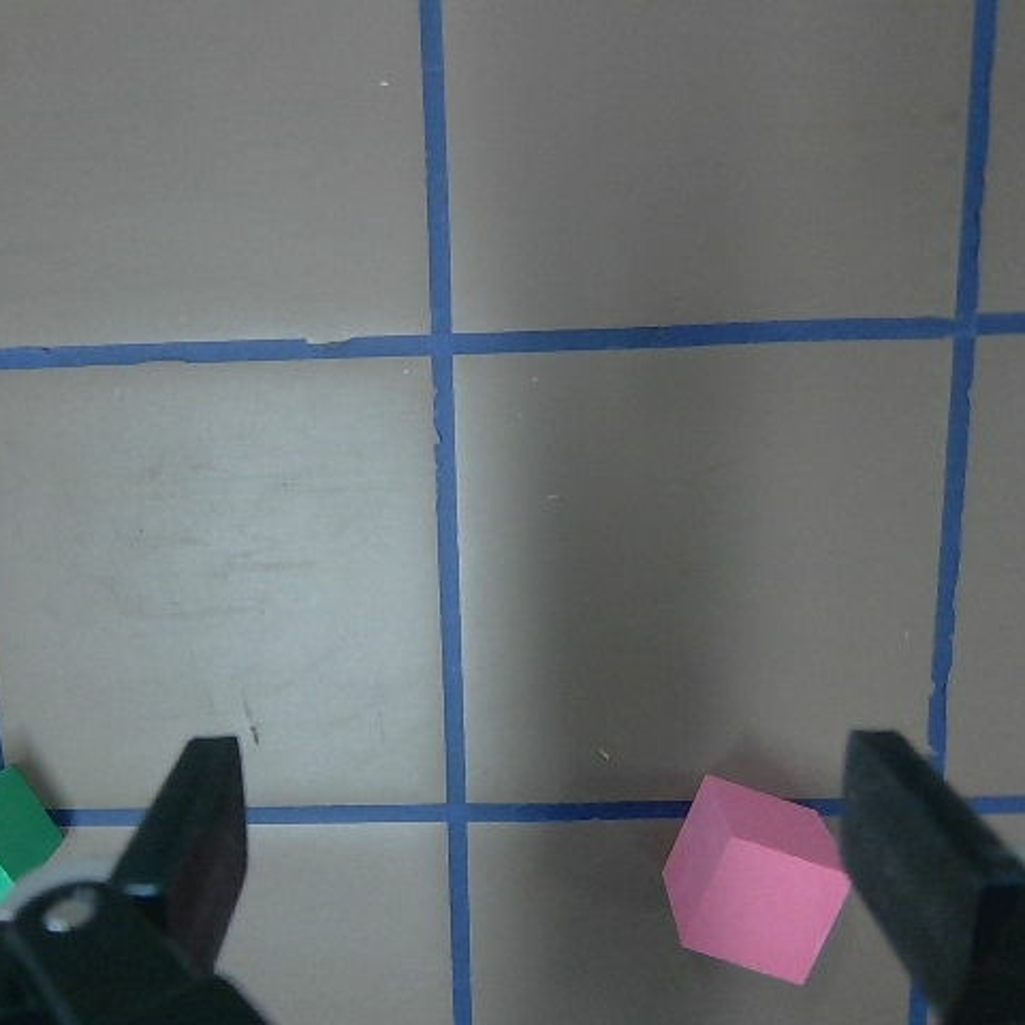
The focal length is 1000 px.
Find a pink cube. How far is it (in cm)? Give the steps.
Position in the image: (759, 885)
Edge pixels: (672, 853), (840, 909)
Apparent size = √((840 − 672)² + (909 − 853)²) = 177 px
Actual size ≈ 8.4 cm
Depth = focal length × actual size / apparent size = 1000 × 8.4 / 177 = 47.5 cm
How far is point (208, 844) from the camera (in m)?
0.125
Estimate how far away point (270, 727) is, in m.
0.507
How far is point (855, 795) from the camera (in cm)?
13.9
